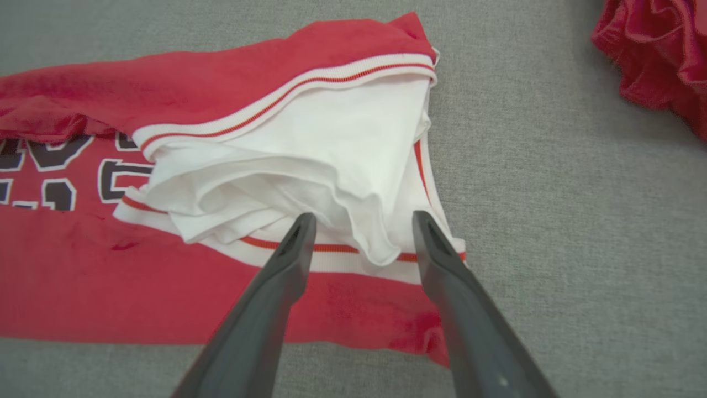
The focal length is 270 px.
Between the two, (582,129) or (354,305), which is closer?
(354,305)

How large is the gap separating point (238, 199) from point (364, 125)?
68 mm

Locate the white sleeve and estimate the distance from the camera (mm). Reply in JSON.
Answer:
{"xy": [332, 150], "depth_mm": 123}

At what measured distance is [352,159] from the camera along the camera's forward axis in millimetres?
119

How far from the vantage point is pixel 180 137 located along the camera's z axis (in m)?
0.134

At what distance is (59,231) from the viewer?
0.140 metres

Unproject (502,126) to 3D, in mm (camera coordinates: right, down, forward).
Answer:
(84, -40, 151)

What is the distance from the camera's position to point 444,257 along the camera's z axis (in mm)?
82

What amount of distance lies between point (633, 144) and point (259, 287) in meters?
0.202

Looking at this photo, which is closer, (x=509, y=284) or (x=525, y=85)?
(x=509, y=284)

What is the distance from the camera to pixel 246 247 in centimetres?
13.1

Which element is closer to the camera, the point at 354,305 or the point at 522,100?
the point at 354,305

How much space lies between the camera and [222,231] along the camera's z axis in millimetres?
129

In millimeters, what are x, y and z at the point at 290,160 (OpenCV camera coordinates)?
(-26, -15, 113)

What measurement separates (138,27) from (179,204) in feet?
0.584

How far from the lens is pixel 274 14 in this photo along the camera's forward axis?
19.5 centimetres

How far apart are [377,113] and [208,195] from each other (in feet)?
0.283

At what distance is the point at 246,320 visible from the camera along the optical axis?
0.065m
